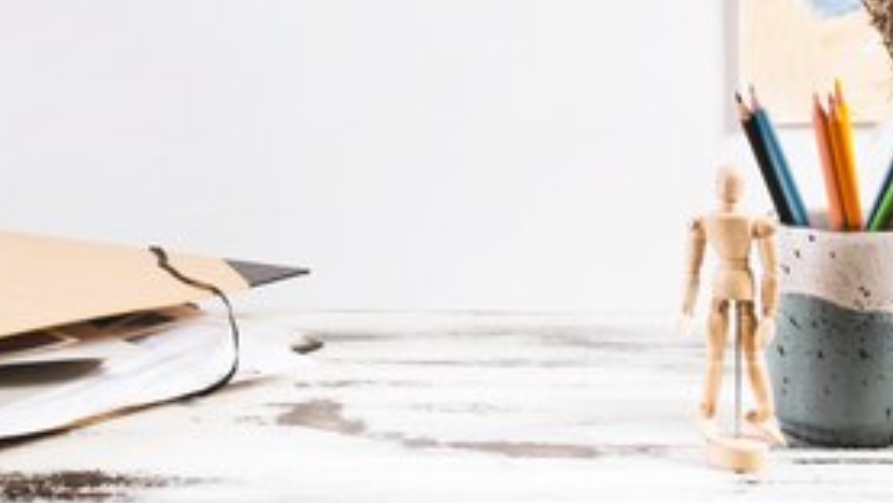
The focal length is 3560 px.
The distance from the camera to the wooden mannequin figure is 138 centimetres.
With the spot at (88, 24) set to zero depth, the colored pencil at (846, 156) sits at -26 centimetres.
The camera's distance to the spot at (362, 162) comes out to 168 centimetres.
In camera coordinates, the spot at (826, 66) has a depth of 167 centimetres.
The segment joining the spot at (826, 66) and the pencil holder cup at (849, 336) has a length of 30 centimetres.
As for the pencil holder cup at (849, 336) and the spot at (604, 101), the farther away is the spot at (604, 101).
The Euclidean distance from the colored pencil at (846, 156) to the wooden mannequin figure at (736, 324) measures 10 centimetres.
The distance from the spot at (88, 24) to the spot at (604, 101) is 25 centimetres.
